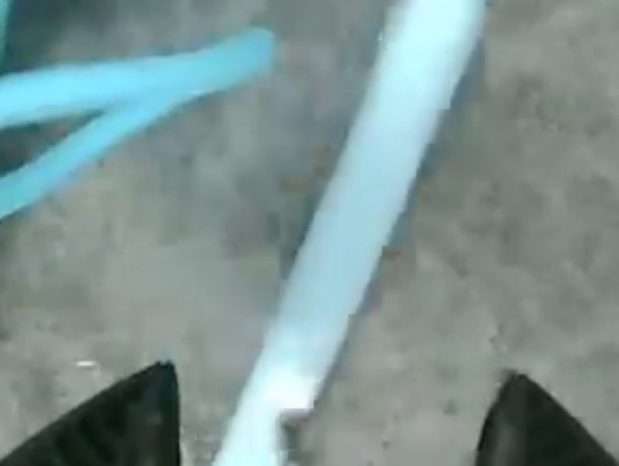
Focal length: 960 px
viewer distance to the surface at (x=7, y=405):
6 in.
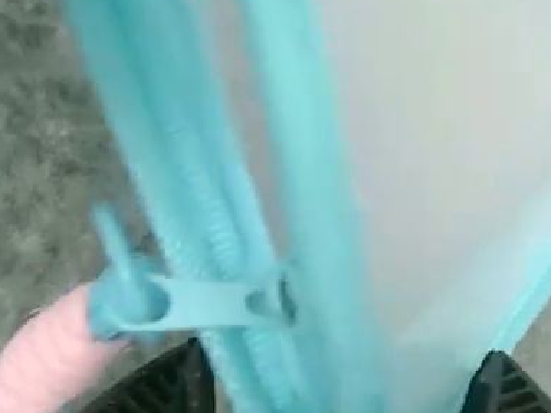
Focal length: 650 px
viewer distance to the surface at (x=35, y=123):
7 in.
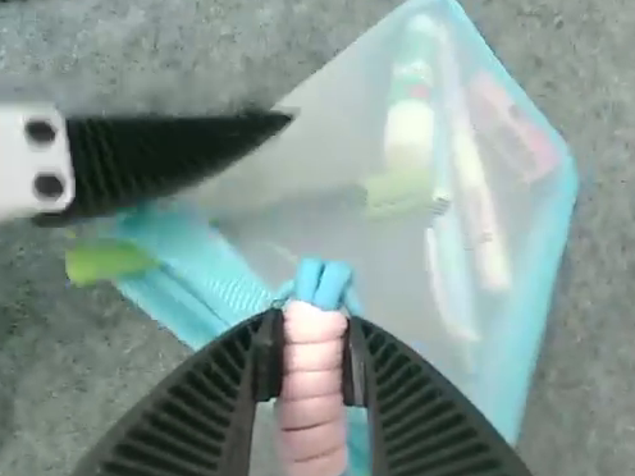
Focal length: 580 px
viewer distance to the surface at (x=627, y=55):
12 in.
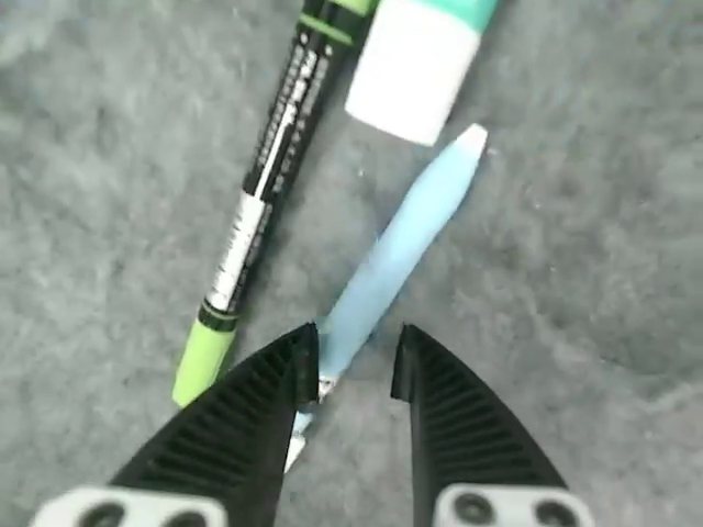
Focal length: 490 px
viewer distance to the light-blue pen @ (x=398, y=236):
5 in.
